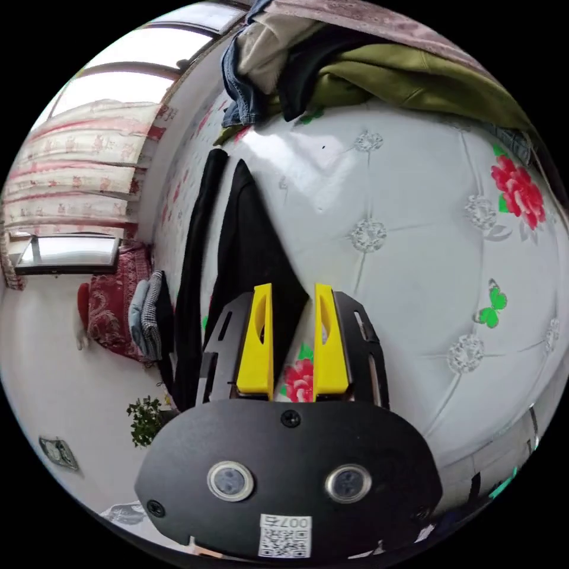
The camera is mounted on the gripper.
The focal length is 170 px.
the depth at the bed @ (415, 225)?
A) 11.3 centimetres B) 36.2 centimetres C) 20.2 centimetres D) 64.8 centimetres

A

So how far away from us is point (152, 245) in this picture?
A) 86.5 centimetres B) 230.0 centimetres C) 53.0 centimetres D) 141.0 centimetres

D

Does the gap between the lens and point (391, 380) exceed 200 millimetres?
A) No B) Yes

A

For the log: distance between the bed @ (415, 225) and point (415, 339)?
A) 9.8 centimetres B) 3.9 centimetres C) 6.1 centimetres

A

